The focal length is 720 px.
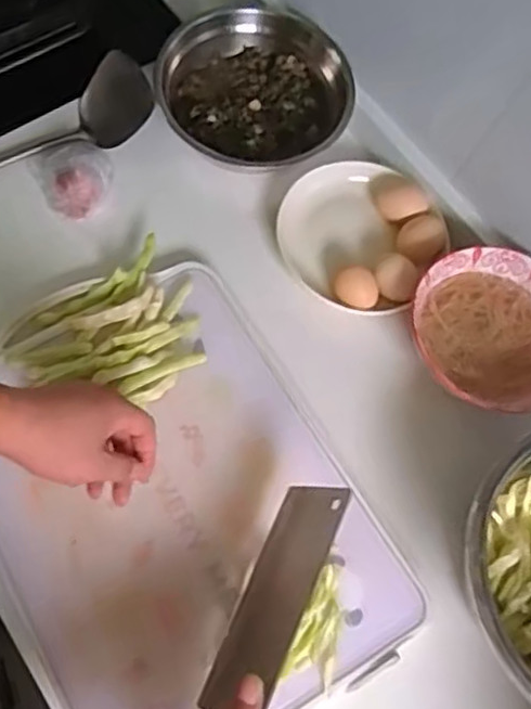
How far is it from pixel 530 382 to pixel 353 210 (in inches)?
9.80

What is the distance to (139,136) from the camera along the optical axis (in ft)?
2.540

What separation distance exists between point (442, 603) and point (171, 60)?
604mm

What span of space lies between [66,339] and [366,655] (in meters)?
0.389

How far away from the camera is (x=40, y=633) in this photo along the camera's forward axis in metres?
0.615

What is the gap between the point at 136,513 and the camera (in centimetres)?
65.8

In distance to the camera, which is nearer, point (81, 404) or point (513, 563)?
point (81, 404)

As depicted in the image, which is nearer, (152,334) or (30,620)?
(30,620)

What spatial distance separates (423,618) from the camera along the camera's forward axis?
2.179 feet

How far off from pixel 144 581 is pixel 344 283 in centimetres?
34.9

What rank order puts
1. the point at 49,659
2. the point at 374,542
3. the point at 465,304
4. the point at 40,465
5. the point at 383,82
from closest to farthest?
the point at 40,465, the point at 49,659, the point at 374,542, the point at 465,304, the point at 383,82

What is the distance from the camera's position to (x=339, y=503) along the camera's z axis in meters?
0.594

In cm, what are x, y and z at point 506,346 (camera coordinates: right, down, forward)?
(23.3, -0.9, 75.6)

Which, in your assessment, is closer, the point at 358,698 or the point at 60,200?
the point at 358,698

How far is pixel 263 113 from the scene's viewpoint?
2.666ft

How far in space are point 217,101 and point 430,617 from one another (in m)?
0.575

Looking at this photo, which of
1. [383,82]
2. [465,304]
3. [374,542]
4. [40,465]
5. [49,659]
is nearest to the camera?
[40,465]

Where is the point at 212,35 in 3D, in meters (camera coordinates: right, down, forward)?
(-0.062, -0.370, 0.825)

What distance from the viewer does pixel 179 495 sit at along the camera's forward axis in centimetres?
66.6

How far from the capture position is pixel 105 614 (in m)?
0.627

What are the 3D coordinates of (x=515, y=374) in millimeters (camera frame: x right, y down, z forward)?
(234, 18, 736)

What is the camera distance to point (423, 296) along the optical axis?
2.375 feet

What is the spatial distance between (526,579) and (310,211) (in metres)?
0.410
